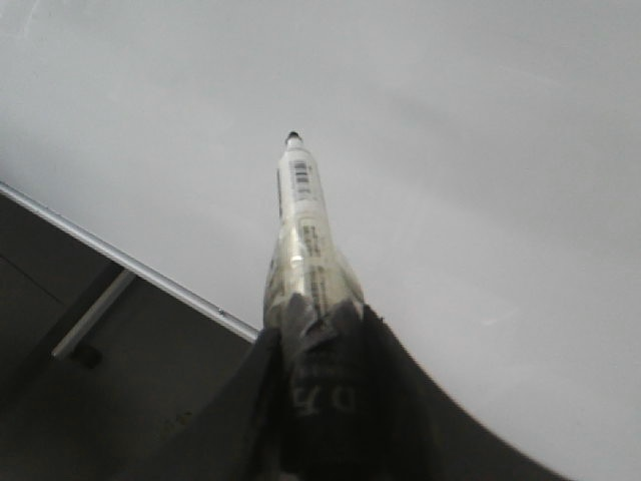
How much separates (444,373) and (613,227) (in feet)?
0.529

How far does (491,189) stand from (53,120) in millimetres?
438

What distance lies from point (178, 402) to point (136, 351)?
180mm

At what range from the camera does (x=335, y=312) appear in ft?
0.357

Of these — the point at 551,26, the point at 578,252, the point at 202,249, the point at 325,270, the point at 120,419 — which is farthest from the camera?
the point at 120,419

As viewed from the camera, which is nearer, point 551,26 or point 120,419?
point 551,26

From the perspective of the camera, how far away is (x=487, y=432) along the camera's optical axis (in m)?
0.072

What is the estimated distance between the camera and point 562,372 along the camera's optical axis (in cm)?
32.1

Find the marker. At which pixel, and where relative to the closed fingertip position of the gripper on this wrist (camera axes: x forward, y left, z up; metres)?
[301, 215], offset (0.058, 0.008, 0.037)

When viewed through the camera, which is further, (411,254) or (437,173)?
(411,254)

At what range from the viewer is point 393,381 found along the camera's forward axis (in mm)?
85

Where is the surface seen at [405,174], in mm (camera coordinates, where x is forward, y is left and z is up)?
(328, -58, 36)

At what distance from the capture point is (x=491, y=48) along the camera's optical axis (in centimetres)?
27.5

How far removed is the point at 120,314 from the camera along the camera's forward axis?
1299 mm

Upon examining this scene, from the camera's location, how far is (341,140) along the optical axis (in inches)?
13.52

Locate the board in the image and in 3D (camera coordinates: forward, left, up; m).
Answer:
(450, 151), at (0.307, -0.082, 0.048)

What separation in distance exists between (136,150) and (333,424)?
1.396 ft

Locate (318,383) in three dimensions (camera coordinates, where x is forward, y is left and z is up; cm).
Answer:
(8.9, 0.0, -2.8)

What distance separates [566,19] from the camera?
0.829 ft
